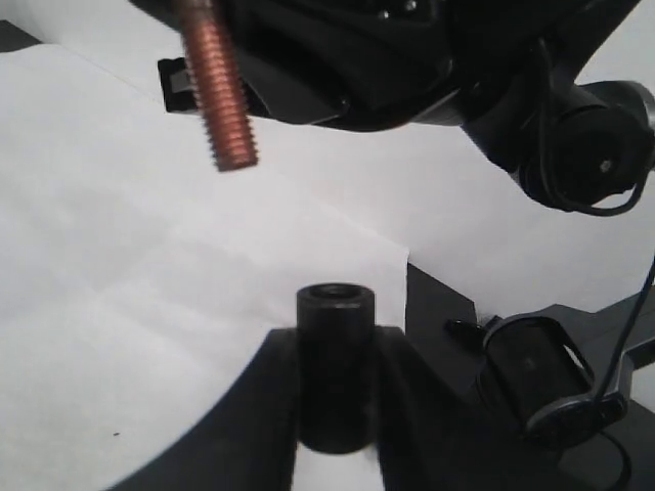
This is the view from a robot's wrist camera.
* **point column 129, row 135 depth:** 59.3 centimetres
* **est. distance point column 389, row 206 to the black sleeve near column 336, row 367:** 58.4 centimetres
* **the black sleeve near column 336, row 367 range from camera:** 10.5 centimetres
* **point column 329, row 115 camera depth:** 18.5 centimetres
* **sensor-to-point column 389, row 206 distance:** 68.1 centimetres
